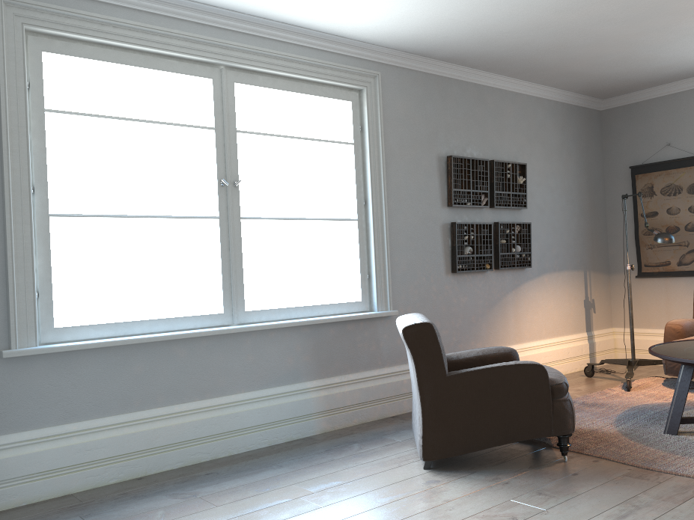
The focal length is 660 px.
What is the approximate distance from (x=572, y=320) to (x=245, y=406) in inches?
145

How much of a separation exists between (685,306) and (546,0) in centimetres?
360

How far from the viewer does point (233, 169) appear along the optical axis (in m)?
4.24

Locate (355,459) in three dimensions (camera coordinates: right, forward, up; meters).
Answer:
(0.05, 3.82, -1.15)

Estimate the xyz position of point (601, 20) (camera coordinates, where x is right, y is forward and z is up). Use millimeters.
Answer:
(1771, 4595, 1666)

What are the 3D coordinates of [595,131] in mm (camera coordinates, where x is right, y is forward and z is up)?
(2597, 6897, 1345)

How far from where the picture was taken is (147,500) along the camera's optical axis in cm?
328

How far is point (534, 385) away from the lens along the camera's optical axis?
3.48 m

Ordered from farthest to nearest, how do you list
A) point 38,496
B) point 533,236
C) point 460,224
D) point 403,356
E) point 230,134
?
point 533,236 → point 460,224 → point 403,356 → point 230,134 → point 38,496

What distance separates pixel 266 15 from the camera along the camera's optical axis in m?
4.24

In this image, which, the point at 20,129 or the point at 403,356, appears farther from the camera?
the point at 403,356

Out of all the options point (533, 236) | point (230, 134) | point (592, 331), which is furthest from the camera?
point (592, 331)

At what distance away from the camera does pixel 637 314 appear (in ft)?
22.1

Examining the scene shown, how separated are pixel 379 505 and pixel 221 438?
1334 mm

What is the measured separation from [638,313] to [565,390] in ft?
12.0

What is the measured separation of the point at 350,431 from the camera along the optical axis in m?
4.49

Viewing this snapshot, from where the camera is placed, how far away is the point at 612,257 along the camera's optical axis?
6.92 meters

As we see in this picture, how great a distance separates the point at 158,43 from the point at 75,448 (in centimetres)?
231

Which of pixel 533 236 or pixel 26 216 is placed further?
pixel 533 236

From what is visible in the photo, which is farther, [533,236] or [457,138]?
[533,236]

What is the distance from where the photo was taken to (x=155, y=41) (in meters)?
3.89

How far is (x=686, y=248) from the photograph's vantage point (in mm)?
6291

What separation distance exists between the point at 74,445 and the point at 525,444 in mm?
2532
